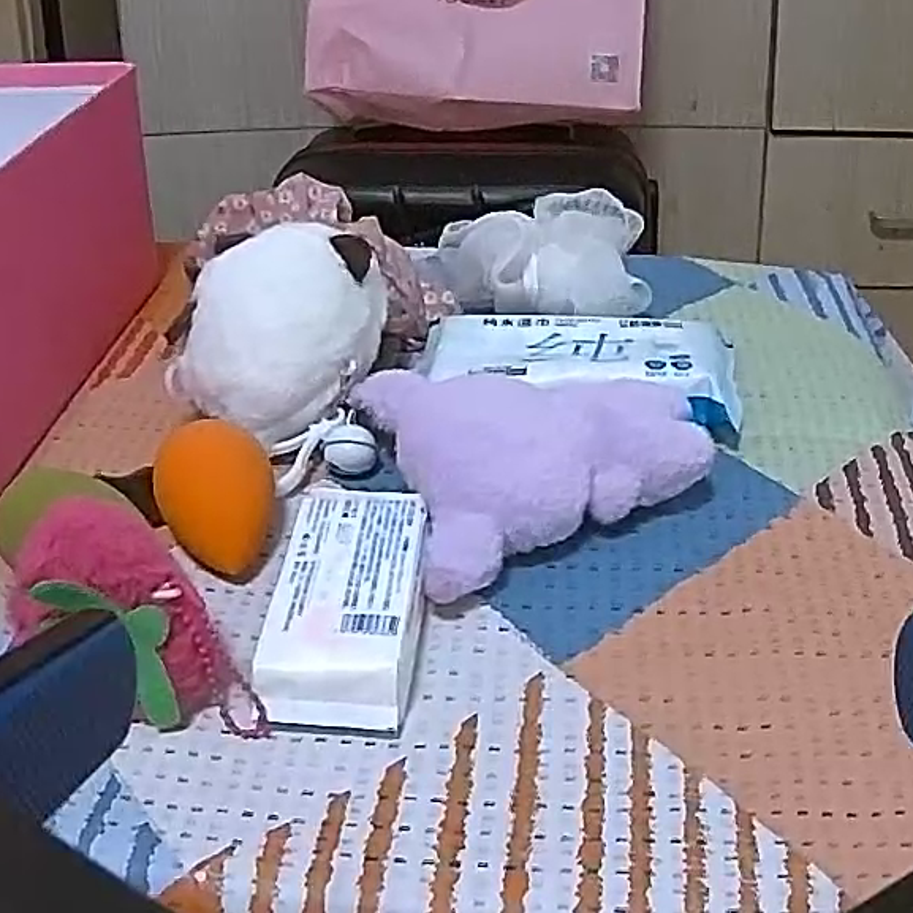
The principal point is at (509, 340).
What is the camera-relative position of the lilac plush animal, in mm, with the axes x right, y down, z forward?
(7, 35, 371)
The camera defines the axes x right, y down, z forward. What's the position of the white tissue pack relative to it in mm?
(-45, 72, 326)
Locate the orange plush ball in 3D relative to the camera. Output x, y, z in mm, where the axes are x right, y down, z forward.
(-93, 43, 367)
